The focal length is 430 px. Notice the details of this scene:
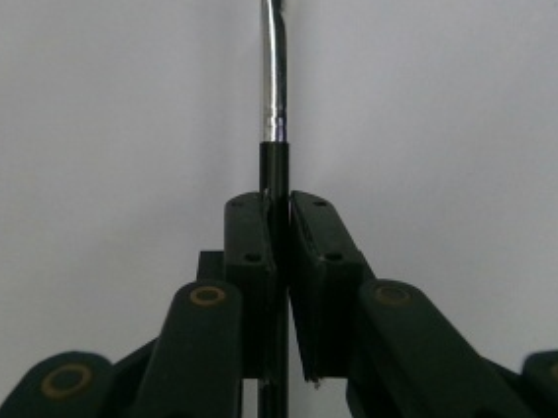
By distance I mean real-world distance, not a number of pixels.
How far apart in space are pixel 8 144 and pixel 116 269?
0.170 feet

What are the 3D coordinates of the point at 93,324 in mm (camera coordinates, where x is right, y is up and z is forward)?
(-54, -34, 119)

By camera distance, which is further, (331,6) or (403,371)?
(331,6)

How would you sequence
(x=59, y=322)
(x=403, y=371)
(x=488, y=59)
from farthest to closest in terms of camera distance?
(x=488, y=59) → (x=59, y=322) → (x=403, y=371)

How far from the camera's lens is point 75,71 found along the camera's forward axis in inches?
4.98

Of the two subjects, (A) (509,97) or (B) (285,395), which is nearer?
(B) (285,395)

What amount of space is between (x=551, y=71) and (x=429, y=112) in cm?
4.1

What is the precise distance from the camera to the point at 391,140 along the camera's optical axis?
0.134 meters

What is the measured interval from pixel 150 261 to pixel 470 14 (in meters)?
0.126

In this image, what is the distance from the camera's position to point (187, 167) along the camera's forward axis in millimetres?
127

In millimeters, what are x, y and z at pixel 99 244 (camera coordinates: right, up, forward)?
(-54, -11, 122)

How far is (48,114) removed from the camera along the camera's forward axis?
0.124 metres

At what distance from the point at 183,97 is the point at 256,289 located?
8.0 cm

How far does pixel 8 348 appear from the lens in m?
0.116

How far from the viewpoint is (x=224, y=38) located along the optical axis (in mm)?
132

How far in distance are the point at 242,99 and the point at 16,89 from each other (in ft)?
0.233

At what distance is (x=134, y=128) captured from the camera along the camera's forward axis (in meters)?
0.127

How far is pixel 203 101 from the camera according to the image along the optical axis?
12.9 cm

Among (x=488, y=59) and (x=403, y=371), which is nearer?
(x=403, y=371)

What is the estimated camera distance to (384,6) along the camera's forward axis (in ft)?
0.453

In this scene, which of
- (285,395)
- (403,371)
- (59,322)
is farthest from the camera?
(59,322)

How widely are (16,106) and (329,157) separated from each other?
3.85 inches

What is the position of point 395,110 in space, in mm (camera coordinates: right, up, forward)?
(35, 30, 135)
